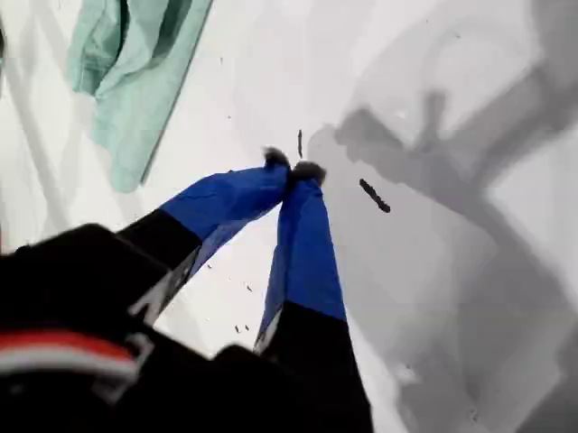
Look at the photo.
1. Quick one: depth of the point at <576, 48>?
12.8 centimetres
